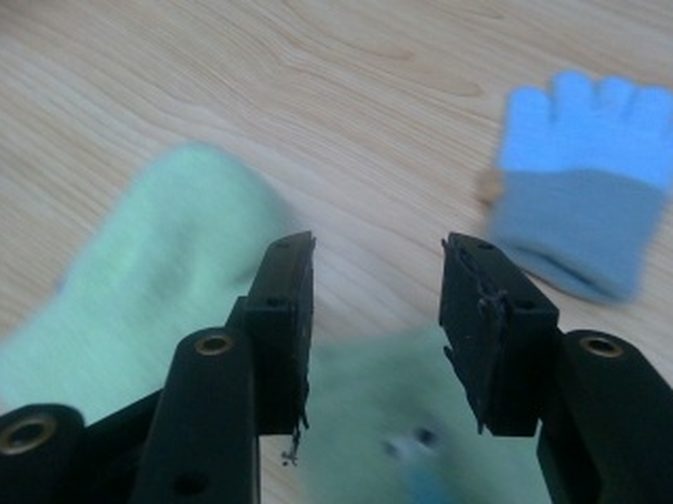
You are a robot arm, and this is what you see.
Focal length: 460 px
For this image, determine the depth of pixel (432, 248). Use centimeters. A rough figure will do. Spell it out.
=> nineteen centimetres
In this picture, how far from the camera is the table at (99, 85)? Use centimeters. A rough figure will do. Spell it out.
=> twenty-two centimetres
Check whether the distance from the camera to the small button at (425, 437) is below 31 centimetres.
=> yes
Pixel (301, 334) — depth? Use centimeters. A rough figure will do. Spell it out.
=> eight centimetres
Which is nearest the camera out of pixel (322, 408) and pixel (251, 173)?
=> pixel (322, 408)
